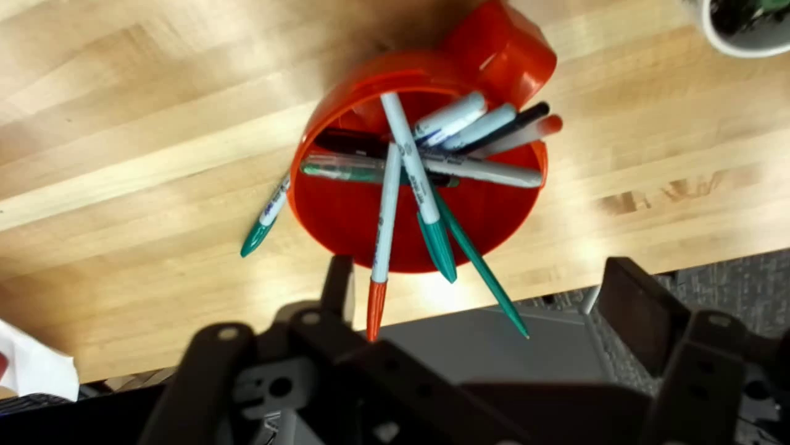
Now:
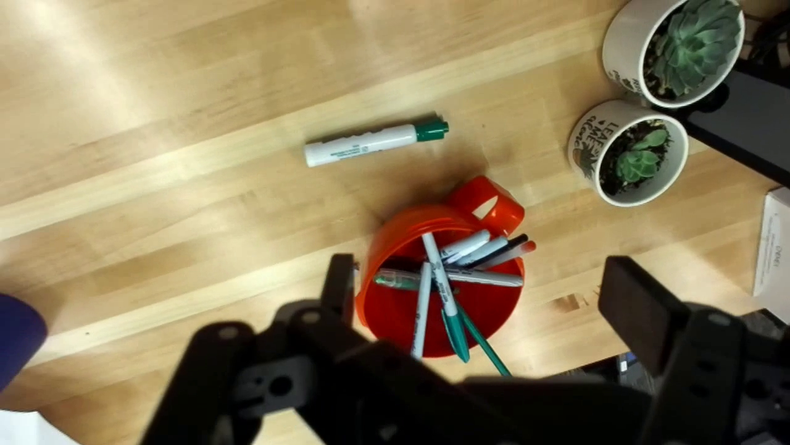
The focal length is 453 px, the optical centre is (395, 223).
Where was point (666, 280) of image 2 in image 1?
[778, 178]
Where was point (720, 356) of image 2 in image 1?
on the gripper
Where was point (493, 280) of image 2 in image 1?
[495, 174]
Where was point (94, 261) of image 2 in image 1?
out of view
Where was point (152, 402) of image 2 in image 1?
[108, 286]
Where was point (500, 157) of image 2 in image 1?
out of view
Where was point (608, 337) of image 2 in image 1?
[672, 248]
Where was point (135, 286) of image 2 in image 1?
[32, 157]
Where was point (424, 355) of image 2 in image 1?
[391, 269]
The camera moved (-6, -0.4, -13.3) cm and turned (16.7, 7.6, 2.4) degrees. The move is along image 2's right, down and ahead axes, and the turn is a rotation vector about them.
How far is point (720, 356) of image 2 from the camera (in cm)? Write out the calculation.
Same point in image 1: it moves with the camera, so can't triangulate
Depth by eye ≈ 9.4 cm
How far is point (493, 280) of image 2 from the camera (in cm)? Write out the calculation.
Same point in image 1: (495, 174)
Lens distortion: small
Corrected for the turn = (495, 174) rotated by (-16.7, -7.6, -2.4) degrees = (434, 304)
Shift in x = 434 − 493 = -59 px
Pixels from centre = 434 − 395 = 39 px
Depth = (focal length × move right − pixels from centre × move ahead) / shift = (453 × (-6) − 39 × (-13.3)) / (-59) = (-2718 − (-518.7)) / (-59) = -2199.3 / (-59) = 37.3 cm
